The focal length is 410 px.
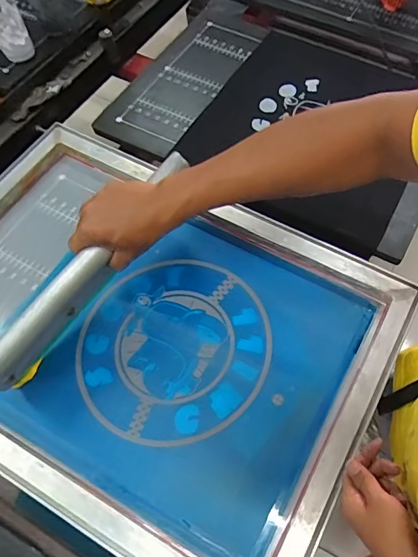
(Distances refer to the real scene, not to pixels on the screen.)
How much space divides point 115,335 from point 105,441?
5.59 inches

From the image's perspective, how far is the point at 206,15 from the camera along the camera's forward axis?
955 mm

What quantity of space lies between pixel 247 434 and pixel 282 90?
64.8 cm

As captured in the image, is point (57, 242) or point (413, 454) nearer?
point (413, 454)

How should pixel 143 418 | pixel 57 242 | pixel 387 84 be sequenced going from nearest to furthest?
pixel 143 418 < pixel 57 242 < pixel 387 84

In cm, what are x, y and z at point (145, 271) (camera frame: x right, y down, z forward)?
(-9.2, -0.8, 64.6)

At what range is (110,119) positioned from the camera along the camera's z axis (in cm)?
82.9

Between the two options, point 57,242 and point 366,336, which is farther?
point 57,242

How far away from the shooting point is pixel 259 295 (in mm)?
604

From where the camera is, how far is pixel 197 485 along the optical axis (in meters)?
0.487

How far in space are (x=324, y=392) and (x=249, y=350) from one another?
0.115 m

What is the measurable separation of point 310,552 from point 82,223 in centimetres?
43.3

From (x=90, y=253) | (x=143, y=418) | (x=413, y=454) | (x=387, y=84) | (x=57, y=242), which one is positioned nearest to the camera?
(x=413, y=454)

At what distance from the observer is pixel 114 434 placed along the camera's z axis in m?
0.527

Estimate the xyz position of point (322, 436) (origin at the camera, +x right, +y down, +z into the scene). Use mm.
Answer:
(143, 199, 492)

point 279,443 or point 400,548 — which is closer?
point 400,548

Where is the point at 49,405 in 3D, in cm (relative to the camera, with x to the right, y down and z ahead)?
(-20.5, 16.9, 55.9)

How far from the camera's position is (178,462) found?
501mm

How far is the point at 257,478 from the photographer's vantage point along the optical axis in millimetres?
484

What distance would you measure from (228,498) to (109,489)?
142 millimetres

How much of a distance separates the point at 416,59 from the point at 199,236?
633 mm

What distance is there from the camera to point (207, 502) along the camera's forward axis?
478mm

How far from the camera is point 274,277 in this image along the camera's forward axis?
0.616 meters
